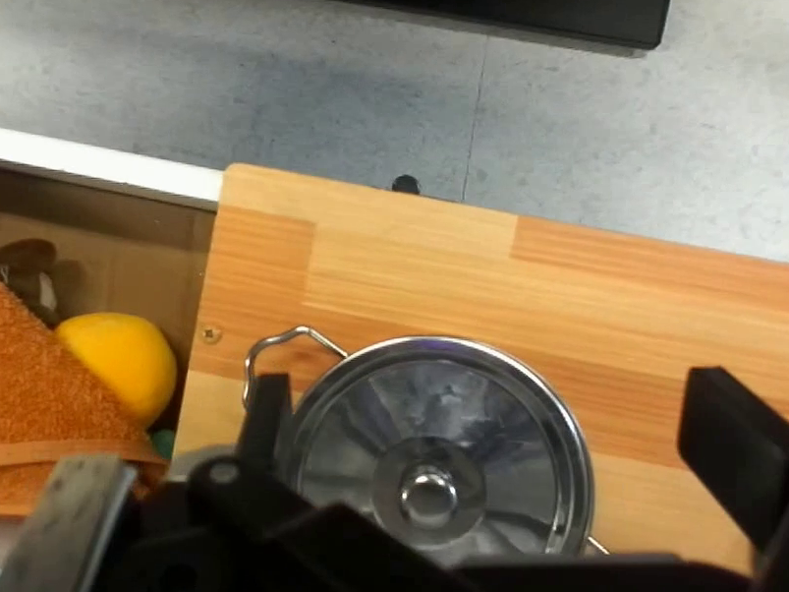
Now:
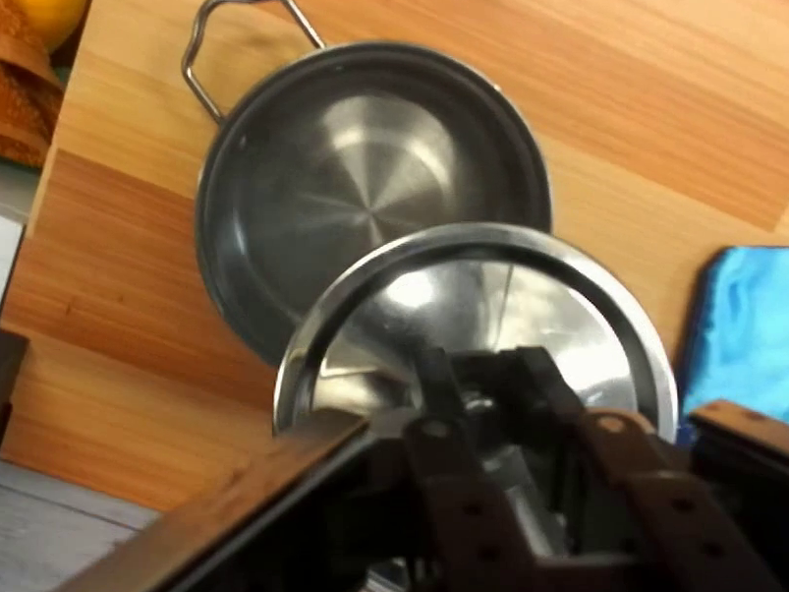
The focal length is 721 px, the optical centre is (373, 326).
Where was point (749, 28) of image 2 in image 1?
[725, 328]
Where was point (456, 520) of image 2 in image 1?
on the gripper
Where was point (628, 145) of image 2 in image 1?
[647, 441]
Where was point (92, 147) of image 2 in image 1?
hidden
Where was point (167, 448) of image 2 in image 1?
out of view
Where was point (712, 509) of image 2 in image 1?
on the gripper
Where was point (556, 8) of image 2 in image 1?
[552, 346]
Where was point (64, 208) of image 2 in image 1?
hidden
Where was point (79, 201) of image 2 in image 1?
hidden
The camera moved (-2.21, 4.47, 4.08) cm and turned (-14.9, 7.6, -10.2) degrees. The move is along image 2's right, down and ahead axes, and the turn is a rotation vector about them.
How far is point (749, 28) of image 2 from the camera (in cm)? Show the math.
In image 1: (725, 328)
Lens distortion: small
Corrected for the turn = (725, 328) rotated by (14.9, -7.6, 10.2) degrees = (630, 195)
Shift in y = 195 - 28 = 167 px
Pixels from centre = 195 - 326 = -131 px
Depth = (focal length * move down - pixels from centre * move ahead) / shift = (721 * 4.47 - (-131) * 4.08) / 167 = (3222.87 - (-534.48)) / 167 = 3757.35 / 167 = 22.5 cm
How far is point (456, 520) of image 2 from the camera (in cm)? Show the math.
In image 1: it moves with the camera, so can't triangulate
Estimated depth: about 9.3 cm
